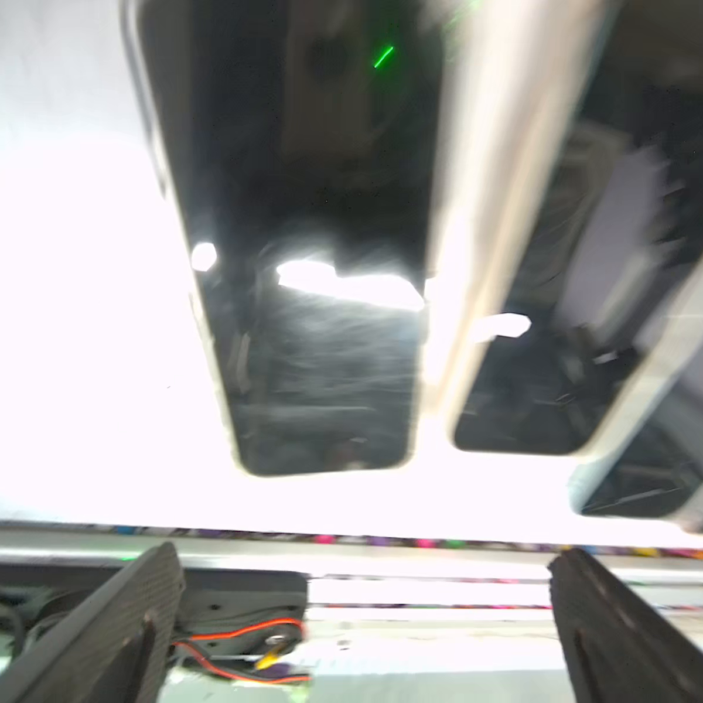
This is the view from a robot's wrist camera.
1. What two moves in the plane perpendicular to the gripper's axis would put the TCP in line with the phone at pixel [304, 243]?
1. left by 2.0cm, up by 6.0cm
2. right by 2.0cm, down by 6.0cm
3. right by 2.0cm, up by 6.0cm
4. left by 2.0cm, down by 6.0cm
1. left by 2.0cm, up by 6.0cm
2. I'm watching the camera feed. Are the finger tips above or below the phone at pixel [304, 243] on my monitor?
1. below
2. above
1. below
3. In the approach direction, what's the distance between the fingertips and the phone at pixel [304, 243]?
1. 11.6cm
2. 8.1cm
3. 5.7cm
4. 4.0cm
3. 5.7cm
